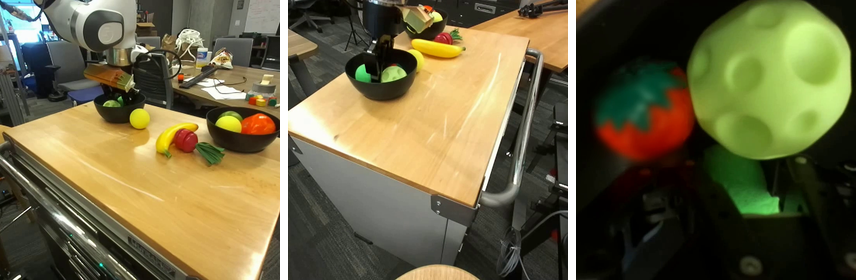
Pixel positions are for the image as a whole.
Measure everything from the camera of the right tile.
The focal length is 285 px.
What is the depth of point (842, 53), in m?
0.10
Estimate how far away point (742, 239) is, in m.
0.07
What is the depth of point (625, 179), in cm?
11.5
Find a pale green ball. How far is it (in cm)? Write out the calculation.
Pixel: (770, 78)
Edges: (688, 81), (851, 77)
Apparent size = √((851 - 688)² + (81 - 77)²) = 163 px
True size ≈ 6.0 cm
Depth = focal length · true size / apparent size = 285 · 6.0 / 163 = 10.5 cm
